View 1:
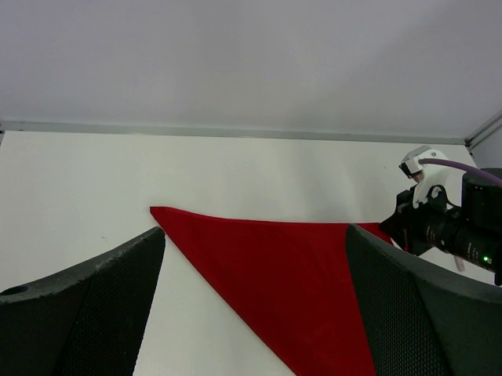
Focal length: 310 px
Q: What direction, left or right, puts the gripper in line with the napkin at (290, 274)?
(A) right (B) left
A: A
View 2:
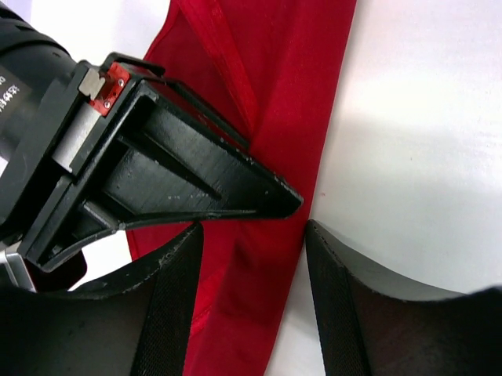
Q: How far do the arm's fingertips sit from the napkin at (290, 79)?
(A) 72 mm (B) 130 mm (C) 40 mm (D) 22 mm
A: A
